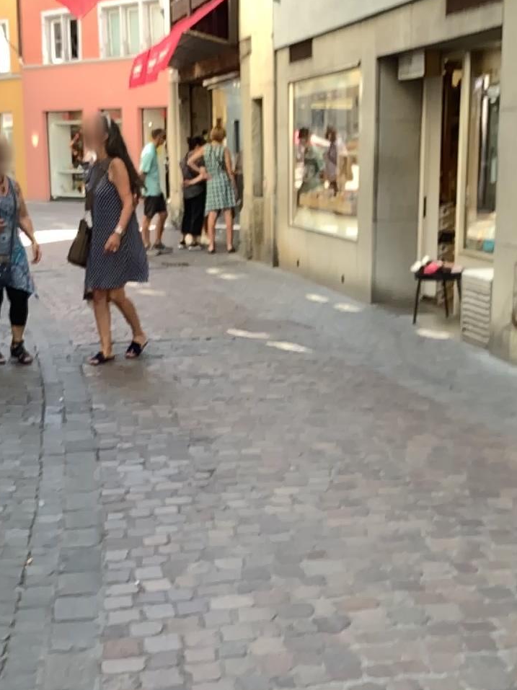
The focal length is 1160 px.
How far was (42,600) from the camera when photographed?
11.8 feet

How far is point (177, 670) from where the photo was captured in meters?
3.07

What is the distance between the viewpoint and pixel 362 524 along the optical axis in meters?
4.29

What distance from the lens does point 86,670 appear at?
3.09 m

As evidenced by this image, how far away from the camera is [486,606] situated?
138 inches

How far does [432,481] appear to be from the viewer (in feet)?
15.9

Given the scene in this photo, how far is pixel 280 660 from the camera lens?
3.13 metres

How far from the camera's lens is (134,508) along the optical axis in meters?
4.52
